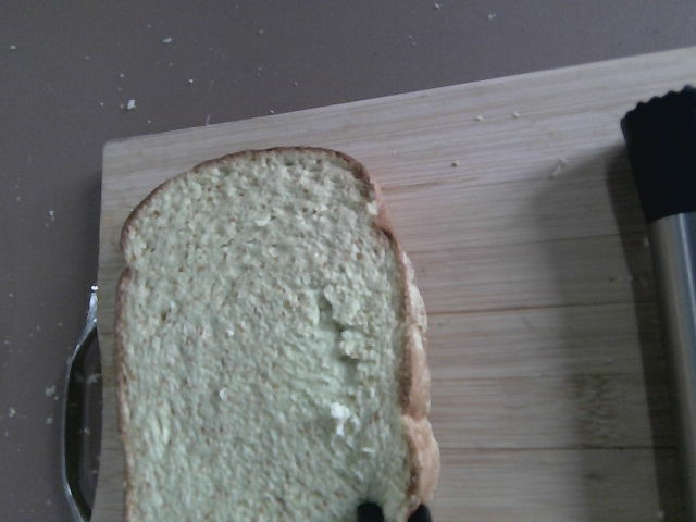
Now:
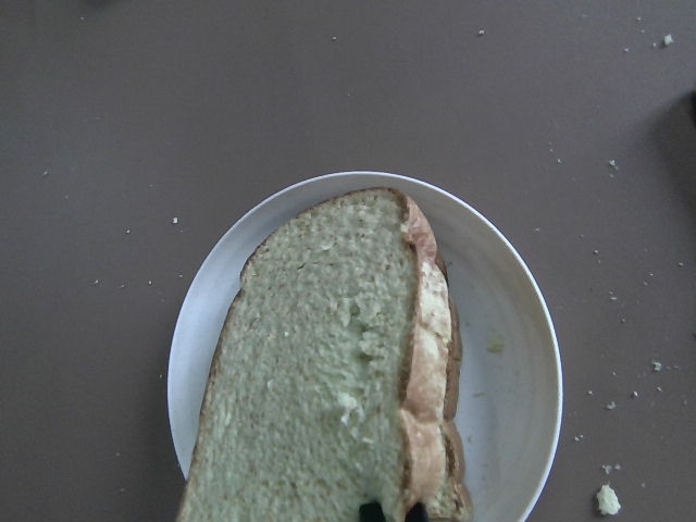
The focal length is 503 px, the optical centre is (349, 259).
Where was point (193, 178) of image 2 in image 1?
out of view
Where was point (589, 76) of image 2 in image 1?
[55, 125]
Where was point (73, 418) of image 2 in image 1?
out of view
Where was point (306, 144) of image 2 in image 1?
out of view
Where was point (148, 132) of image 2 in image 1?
out of view
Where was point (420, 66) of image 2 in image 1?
out of view
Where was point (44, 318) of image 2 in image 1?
out of view
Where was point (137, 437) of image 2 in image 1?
out of view
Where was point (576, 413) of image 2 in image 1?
out of view
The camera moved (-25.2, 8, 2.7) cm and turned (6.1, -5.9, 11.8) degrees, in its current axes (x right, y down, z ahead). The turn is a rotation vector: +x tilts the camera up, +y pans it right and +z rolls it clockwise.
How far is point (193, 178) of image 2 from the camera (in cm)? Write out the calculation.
In image 1: out of view, so can't triangulate
Estimated depth ≈ 33.4 cm
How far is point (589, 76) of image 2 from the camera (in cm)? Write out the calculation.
In image 1: (55, 125)
Lens distortion: small
Corrected for the turn = (55, 125) rotated by (-6.1, 5.9, -11.8) degrees = (110, 239)
Shift in x = 110 - 589 = -479 px
Pixels from centre = 110 - 349 = -239 px
Depth = (focal length × move right - pixels from centre × move ahead) / shift = (503 × (-25.2) - (-239) × 2.7) / (-479) = (-12675.6 - (-645.3)) / (-479) = -12030.3 / (-479) = 25.1 cm
